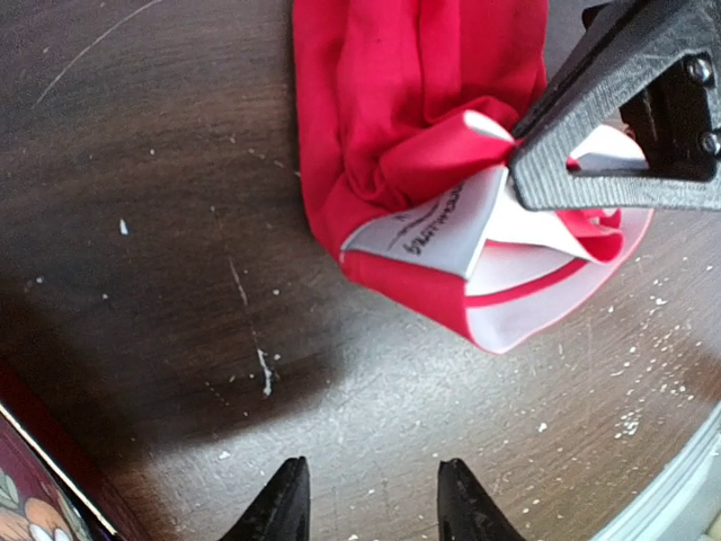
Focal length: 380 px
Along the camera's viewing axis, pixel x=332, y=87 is 10.2 centimetres out.
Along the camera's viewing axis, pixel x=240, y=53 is 10.2 centimetres out.
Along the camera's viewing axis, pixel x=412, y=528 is 14.7 centimetres out.
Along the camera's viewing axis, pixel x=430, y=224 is 8.6 centimetres out.
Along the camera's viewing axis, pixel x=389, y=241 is 8.7 centimetres out.
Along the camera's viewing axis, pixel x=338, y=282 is 12.2 centimetres out.
